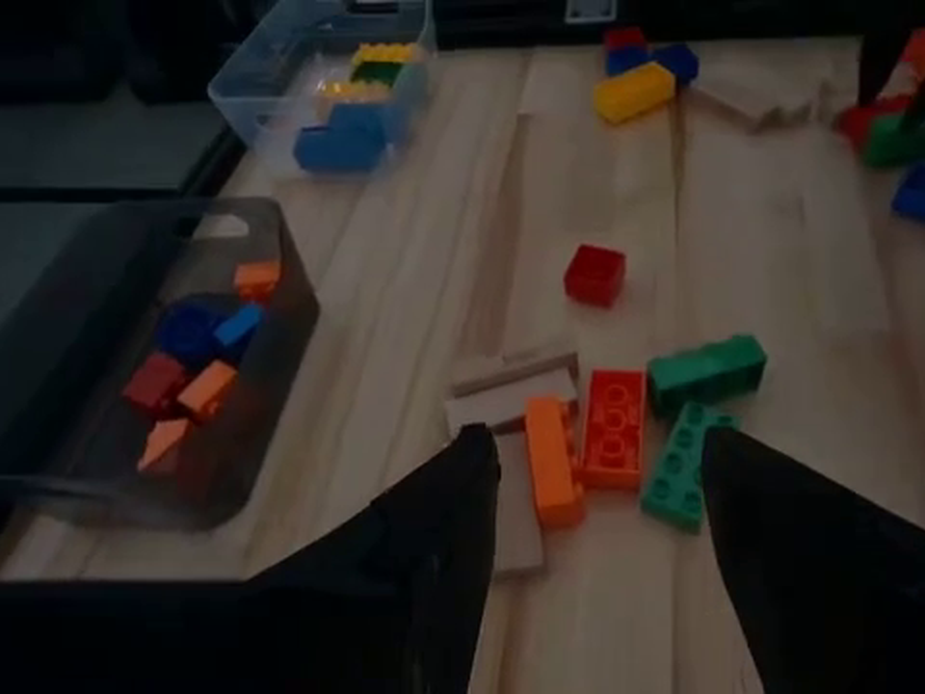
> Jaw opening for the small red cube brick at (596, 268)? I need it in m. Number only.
0.036
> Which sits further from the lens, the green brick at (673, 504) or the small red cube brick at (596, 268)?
small red cube brick
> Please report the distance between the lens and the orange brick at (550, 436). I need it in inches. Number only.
12.9
